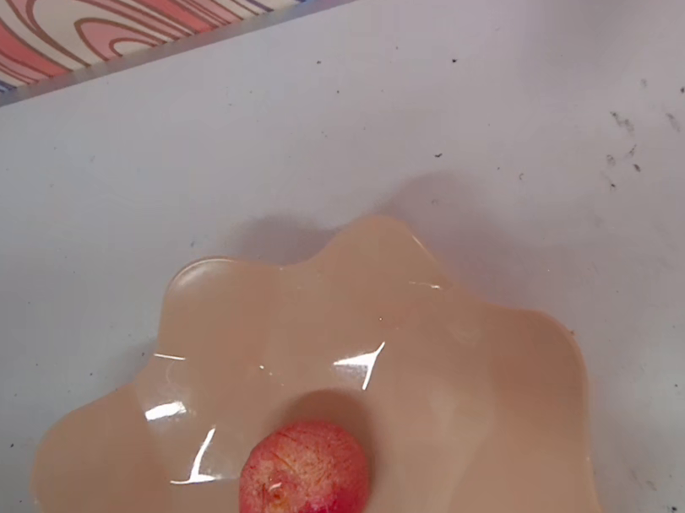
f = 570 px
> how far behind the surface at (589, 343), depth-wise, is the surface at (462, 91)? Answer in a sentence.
From the viewpoint, the surface at (462, 91) is farther than the surface at (589, 343) by approximately 94 mm.
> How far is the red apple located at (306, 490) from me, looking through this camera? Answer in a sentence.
The range from the camera to the red apple located at (306, 490) is 238 mm.
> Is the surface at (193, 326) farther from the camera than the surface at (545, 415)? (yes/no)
yes
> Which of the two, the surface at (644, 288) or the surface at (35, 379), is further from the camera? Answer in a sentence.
Checking the surface at (644, 288) against the surface at (35, 379), the farther from the camera turns out to be the surface at (35, 379).
